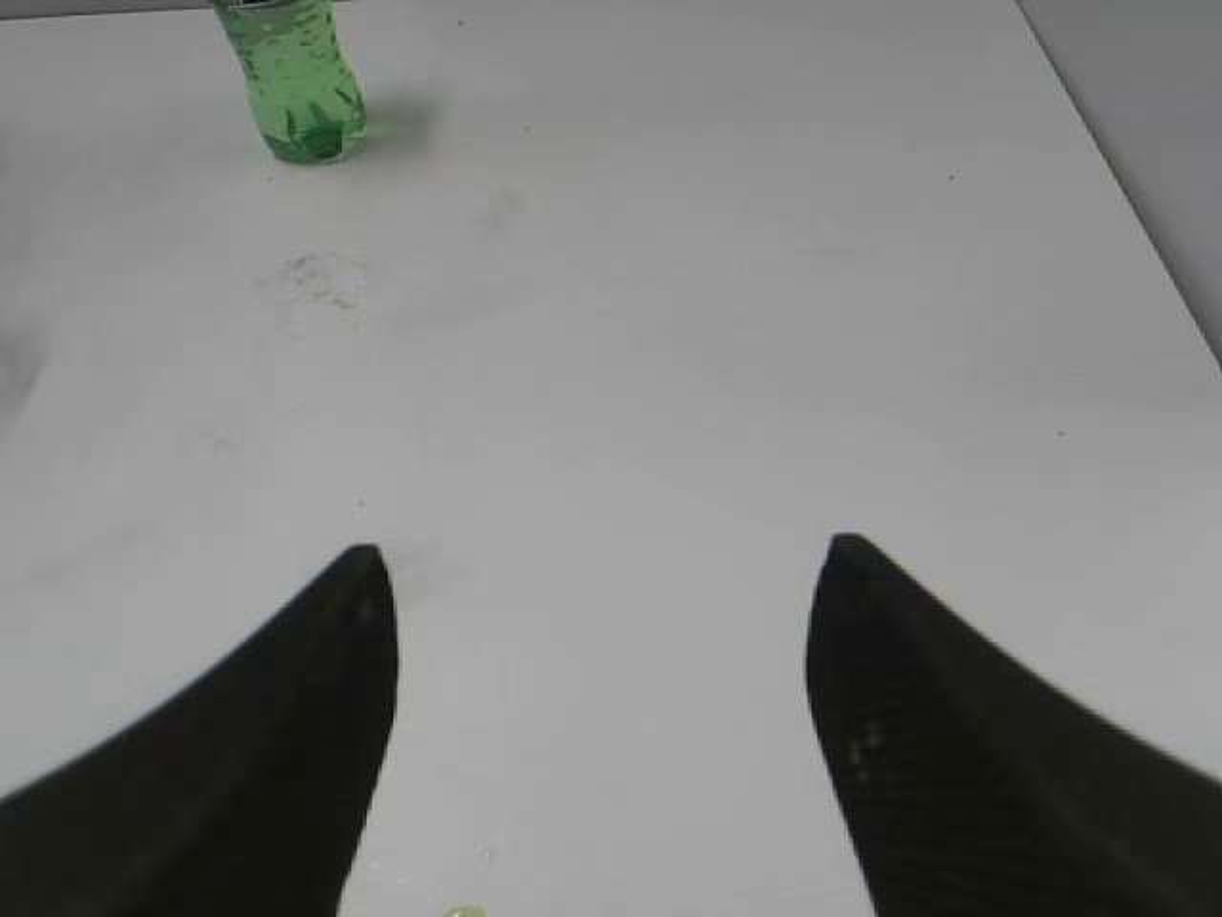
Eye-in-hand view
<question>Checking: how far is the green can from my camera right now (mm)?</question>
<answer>503 mm</answer>
